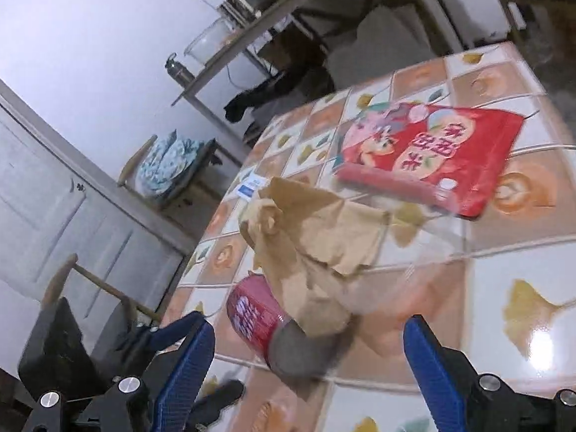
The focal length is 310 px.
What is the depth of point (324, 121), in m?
0.532
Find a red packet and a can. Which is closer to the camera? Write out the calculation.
Red packet: pixel (435, 155), depth ≈ 26.2 cm
Can: pixel (256, 315), depth ≈ 22.0 cm
Depths: 22.0 < 26.2
Answer: can
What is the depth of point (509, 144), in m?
0.222
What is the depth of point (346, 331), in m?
0.240
